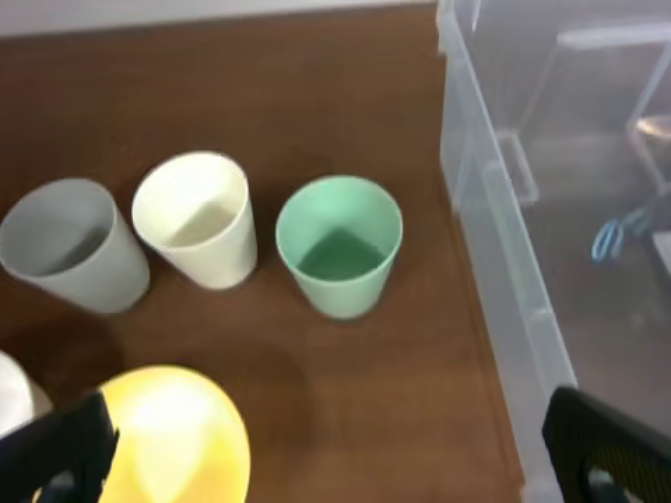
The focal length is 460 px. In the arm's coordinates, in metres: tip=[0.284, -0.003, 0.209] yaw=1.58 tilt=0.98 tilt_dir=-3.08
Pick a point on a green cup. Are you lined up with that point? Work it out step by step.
Green cup: pixel (336, 243)
Going straight down, the gripper lands at: (355, 478)
Offset right in the picture ≈ -0.014 m
Offset up in the picture ≈ 0.160 m
Picture right, in the arm's axes = (cos(yaw), sin(yaw)) = (cos(1.58), sin(1.58)) = (-0.009, 1.000)
Picture up, in the arm's axes = (-sin(yaw), cos(yaw)) = (-1.000, -0.009)
Move = offset right × picture right + offset up × picture up = -0.014 × (-0.009, 1.000) + 0.160 × (-1.000, -0.009) = (-0.160, -0.015) m
New position = tip + move = (0.284, -0.003) + (-0.160, -0.015) = (0.124, -0.018) m
Length of the move = √((-0.160)² + (-0.015)²) = 0.161 m
Lined up (within 0.02 m)? 0.161 ≥ 0.02, so no
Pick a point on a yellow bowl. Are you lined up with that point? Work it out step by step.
Yellow bowl: pixel (172, 433)
Going straight down, the gripper lands at: (355, 478)
Offset right in the picture ≈ -0.121 m
Offset up in the picture ≈ 0.024 m
Picture right, in the arm's axes = (cos(yaw), sin(yaw)) = (cos(1.58), sin(1.58)) = (-0.009, 1.000)
Picture up, in the arm's axes = (-sin(yaw), cos(yaw)) = (-1.000, -0.009)
Move = offset right × picture right + offset up × picture up = -0.121 × (-0.009, 1.000) + 0.024 × (-1.000, -0.009) = (-0.023, -0.121) m
New position = tip + move = (0.284, -0.003) + (-0.023, -0.121) = (0.261, -0.124) m
Length of the move = √((-0.023)² + (-0.121)²) = 0.123 m
Lined up (within 0.02 m)? 0.123 ≥ 0.02, so no
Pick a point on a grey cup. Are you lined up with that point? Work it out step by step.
Grey cup: pixel (69, 243)
Going straight down, the gripper lands at: (355, 478)
Offset right in the picture ≈ -0.216 m
Offset up in the picture ≈ 0.155 m
Picture right, in the arm's axes = (cos(yaw), sin(yaw)) = (cos(1.58), sin(1.58)) = (-0.009, 1.000)
Picture up, in the arm's axes = (-sin(yaw), cos(yaw)) = (-1.000, -0.009)
Move = offset right × picture right + offset up × picture up = -0.216 × (-0.009, 1.000) + 0.155 × (-1.000, -0.009) = (-0.153, -0.217) m
New position = tip + move = (0.284, -0.003) + (-0.153, -0.217) = (0.131, -0.220) m
Length of the move = √((-0.153)² + (-0.217)²) = 0.266 m
Lined up (within 0.02 m)? 0.266 ≥ 0.02, so no
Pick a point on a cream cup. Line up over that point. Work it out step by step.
Cream cup: pixel (196, 215)
Going straight down, the gripper lands at: (355, 478)
Offset right in the picture ≈ -0.121 m
Offset up in the picture ≈ 0.181 m
Picture right, in the arm's axes = (cos(yaw), sin(yaw)) = (cos(1.58), sin(1.58)) = (-0.009, 1.000)
Picture up, in the arm's axes = (-sin(yaw), cos(yaw)) = (-1.000, -0.009)
Move = offset right × picture right + offset up × picture up = -0.121 × (-0.009, 1.000) + 0.181 × (-1.000, -0.009) = (-0.180, -0.123) m
New position = tip + move = (0.284, -0.003) + (-0.180, -0.123) = (0.104, -0.126) m
Length of the move = √((-0.180)² + (-0.123)²) = 0.218 m
Lined up already (within 0.02 m)? 0.218 ≥ 0.02, so no
